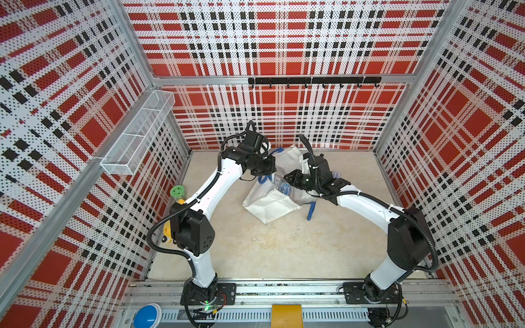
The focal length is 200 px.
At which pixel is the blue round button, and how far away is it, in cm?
(151, 311), 70.2 cm
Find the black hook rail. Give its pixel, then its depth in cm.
(288, 81), 89.0 cm
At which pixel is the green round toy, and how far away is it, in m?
(177, 191), 0.995 m
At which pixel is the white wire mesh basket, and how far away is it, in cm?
(124, 157), 69.5 cm
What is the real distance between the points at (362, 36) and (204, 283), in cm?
106.0
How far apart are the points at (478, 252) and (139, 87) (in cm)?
140.2
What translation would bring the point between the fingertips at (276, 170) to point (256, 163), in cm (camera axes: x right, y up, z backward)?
-6.7, 2.5, 14.6
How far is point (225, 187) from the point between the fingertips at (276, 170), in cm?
32.7
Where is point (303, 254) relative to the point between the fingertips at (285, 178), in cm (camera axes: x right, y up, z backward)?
7.4, -32.0, 0.7
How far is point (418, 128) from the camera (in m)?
0.921
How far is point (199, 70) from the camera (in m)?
0.895
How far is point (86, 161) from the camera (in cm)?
60.7
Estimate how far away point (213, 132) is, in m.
1.188
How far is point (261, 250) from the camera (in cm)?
85.8
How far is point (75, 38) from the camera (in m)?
0.578
